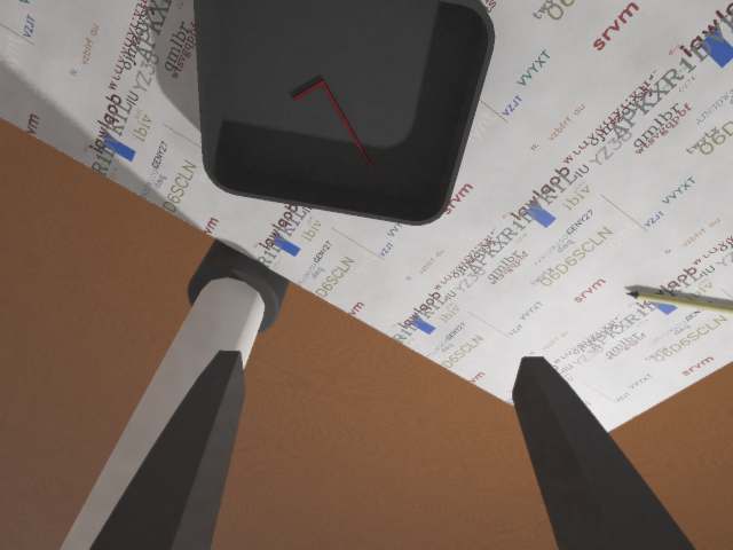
depth to pixel column 54, row 238: 128.3 cm
the pen at pixel column 682, row 301 vs the hex key at pixel column 339, row 111 farther: the pen
the tray at pixel column 375, row 80 depth: 35.6 cm
measured depth of pixel column 257, row 549: 226.1 cm
pixel column 186, row 288 depth: 134.9 cm
distant one of pixel column 355, row 62, pixel column 446, row 515: pixel column 446, row 515
distance between pixel column 526, row 248 and the tray at pixel column 375, row 80: 19.5 cm
distance between the pen at pixel column 682, row 301 and the hex key at pixel column 339, row 111: 35.0 cm
